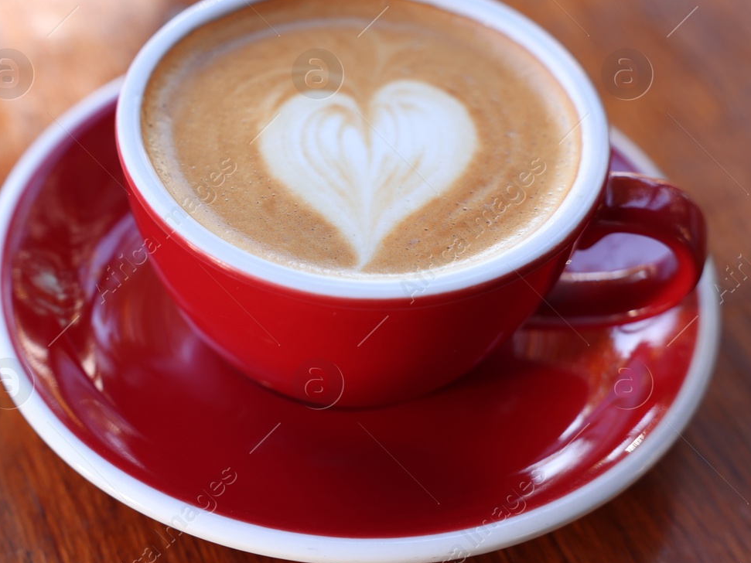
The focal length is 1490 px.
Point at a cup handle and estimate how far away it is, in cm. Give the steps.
Position in the image: (633, 282)
Opposite edges: (573, 325), (686, 193)
Span in pixels = √((686 − 573)² + (325 − 193)²) = 174 px
Real span ≈ 3.6 cm
Depth = focal length × real span / span in pixels = 1490 × 3.6 / 174 = 30.8 cm
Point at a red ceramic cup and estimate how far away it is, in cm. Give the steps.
Position in the image: (404, 311)
Opposite edges: (141, 231), (701, 246)
Span in pixels = √((701 − 141)² + (246 − 231)²) = 560 px
Real span ≈ 11.1 cm
Depth = focal length × real span / span in pixels = 1490 × 11.1 / 560 = 29.5 cm
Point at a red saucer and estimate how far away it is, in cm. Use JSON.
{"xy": [291, 448], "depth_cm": 30.2}
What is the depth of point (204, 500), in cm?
28.1
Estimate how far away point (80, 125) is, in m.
0.347
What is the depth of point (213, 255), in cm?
28.3
